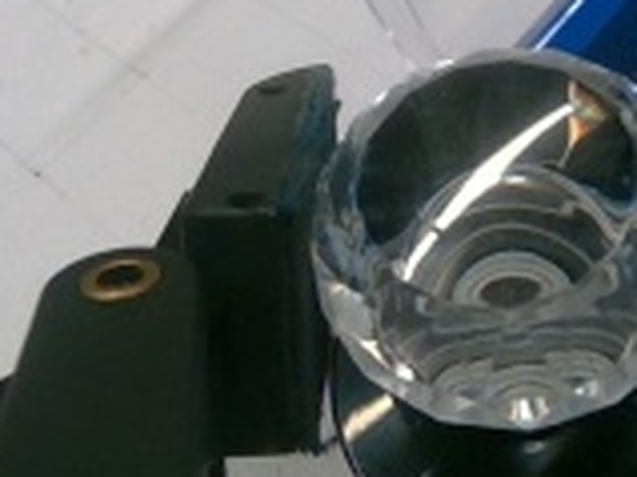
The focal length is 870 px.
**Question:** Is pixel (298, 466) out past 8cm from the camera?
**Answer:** yes

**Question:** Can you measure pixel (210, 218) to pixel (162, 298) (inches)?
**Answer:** 0.4in

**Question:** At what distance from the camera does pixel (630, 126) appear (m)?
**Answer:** 0.090m

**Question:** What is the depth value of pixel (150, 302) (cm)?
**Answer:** 7.8cm

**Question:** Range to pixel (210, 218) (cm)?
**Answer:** 8.3cm

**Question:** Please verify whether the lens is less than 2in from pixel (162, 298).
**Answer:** no

